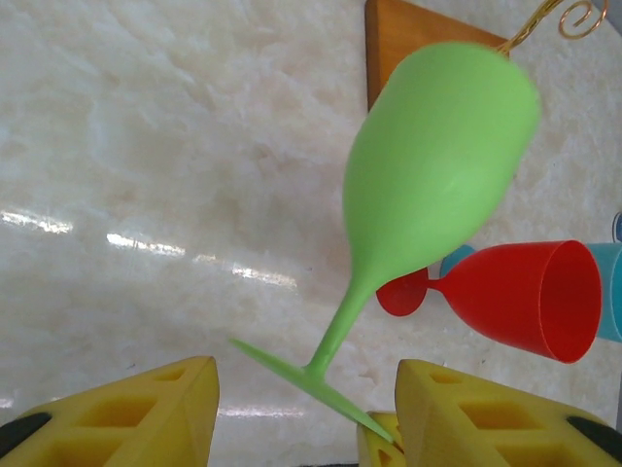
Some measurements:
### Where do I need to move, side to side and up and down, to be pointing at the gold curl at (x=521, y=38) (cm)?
right by 20, up by 8

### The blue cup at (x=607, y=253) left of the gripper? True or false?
False.

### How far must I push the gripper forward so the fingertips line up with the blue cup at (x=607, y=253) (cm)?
20

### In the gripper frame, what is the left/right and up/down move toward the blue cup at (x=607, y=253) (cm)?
right by 24, down by 7

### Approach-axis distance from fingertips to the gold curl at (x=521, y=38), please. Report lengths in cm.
33

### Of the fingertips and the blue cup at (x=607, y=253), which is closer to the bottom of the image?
The fingertips.

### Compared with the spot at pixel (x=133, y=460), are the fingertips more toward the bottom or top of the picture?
Top.

